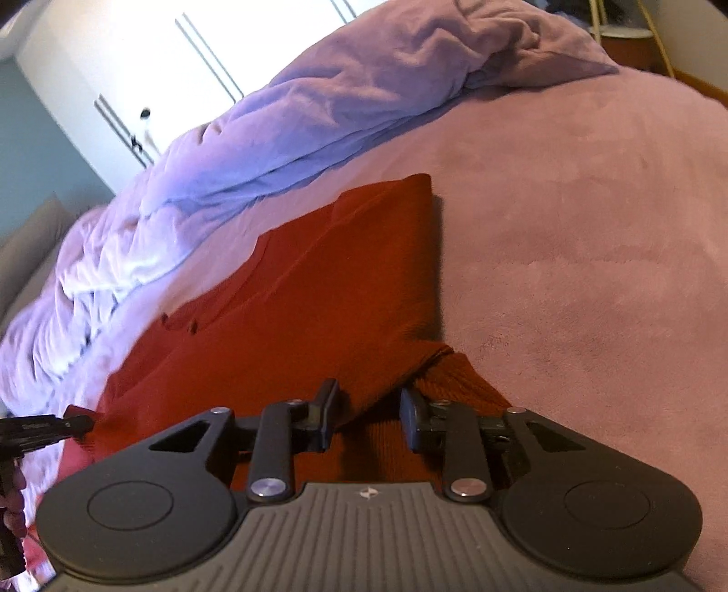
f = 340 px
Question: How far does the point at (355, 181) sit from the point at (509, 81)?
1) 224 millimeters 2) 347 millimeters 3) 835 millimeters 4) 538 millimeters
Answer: 1)

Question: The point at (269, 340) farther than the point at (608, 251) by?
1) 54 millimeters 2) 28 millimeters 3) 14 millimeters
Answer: 1)

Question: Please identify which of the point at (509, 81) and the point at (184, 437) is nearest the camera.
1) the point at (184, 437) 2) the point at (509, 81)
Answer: 1)

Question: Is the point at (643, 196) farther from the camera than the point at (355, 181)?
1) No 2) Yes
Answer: 1)

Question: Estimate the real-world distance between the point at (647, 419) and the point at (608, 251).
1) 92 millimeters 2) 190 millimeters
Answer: 1)

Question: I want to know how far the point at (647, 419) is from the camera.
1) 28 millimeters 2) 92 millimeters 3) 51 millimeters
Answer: 2)

